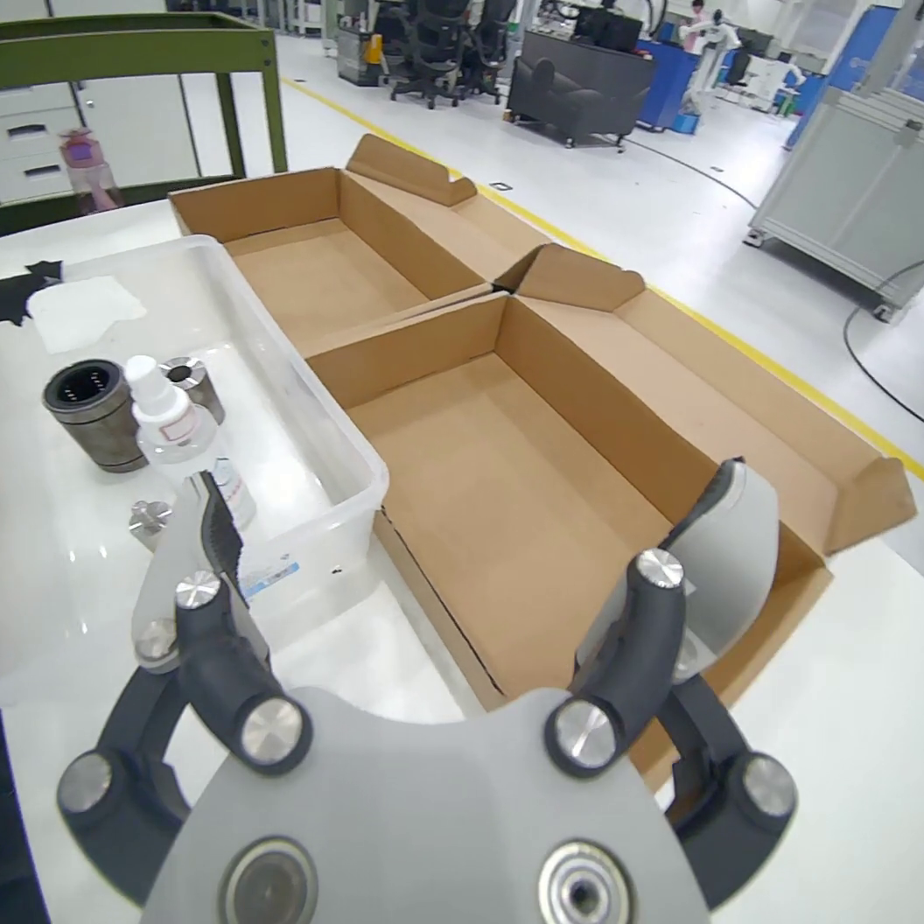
Question: Is the breadth of the white cap smaller than 3.4 cm? True or false?
Answer: true

Question: What distance separates the white cap at pixel column 160, row 405 from the little white bottle at pixel column 179, row 441? Answer in cm. Digits only.
Answer: 2.3

Question: Estimate depth: the white cap. Answer in cm. Digits only.
Answer: 20.8

Question: How far from the camera would you say the little white bottle is? Answer in cm. Digits only.
Answer: 22.2

